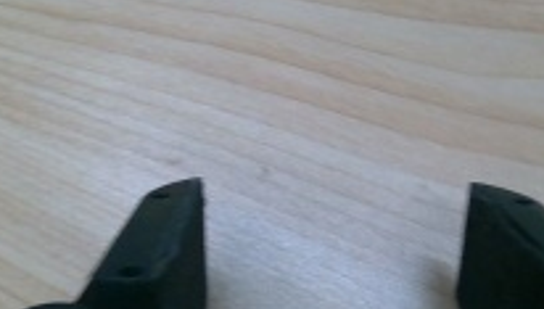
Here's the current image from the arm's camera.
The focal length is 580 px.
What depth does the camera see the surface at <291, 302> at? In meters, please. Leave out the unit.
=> 0.105
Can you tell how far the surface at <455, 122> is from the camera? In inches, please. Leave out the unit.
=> 5.1
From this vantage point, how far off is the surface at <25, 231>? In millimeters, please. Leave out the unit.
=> 115
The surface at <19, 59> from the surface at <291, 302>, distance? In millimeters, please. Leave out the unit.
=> 90
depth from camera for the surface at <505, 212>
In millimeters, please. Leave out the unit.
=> 80
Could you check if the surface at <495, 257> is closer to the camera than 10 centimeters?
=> Yes
